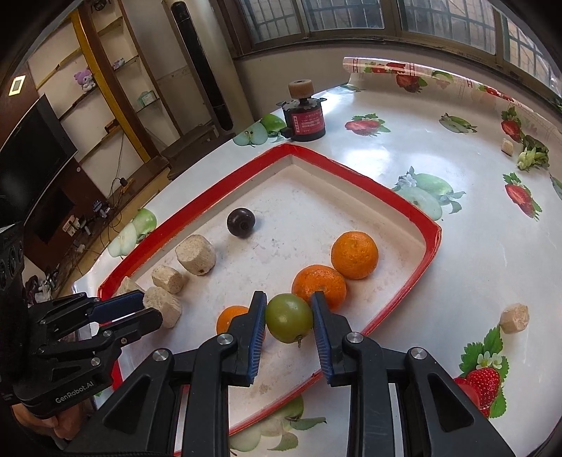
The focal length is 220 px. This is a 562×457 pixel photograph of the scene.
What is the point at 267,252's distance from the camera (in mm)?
193

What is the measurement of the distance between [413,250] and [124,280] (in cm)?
26.8

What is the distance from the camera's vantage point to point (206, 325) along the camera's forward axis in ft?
0.536

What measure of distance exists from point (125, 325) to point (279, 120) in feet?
1.166

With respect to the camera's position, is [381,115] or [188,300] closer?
[188,300]

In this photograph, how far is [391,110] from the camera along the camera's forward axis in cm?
31.8

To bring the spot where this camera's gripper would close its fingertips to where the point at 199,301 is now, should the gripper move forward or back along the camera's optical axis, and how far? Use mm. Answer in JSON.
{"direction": "forward", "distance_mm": 49}

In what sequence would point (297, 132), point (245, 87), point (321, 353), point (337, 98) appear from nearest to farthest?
point (321, 353)
point (297, 132)
point (337, 98)
point (245, 87)

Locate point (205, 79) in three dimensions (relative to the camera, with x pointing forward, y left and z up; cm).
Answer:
(128.1, 65.1, 129.7)

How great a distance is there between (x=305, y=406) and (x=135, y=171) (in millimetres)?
2176

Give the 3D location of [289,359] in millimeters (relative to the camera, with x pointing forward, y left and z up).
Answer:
(136, -2, -82)

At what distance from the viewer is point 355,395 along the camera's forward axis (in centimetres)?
5.3

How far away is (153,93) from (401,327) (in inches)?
81.12

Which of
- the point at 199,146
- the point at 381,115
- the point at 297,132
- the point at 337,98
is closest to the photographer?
the point at 297,132

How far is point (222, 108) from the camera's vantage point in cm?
151.0

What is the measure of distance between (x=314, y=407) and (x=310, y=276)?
91mm

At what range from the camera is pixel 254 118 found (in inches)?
76.02

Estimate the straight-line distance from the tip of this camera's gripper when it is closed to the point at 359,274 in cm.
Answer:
5.4

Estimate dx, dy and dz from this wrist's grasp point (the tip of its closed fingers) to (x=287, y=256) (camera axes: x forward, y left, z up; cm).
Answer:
(5.6, 0.0, 2.4)

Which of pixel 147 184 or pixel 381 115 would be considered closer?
pixel 381 115

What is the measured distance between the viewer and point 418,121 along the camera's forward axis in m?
0.282

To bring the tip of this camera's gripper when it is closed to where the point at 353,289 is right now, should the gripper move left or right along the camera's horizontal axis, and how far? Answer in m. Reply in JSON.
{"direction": "right", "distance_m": 0.049}

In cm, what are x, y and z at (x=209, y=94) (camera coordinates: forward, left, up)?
(139.4, 63.1, 121.4)

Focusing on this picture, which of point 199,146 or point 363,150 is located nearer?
point 363,150

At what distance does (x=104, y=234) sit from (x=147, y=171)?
642 millimetres

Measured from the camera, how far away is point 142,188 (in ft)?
4.421

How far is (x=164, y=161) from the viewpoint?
1.469m
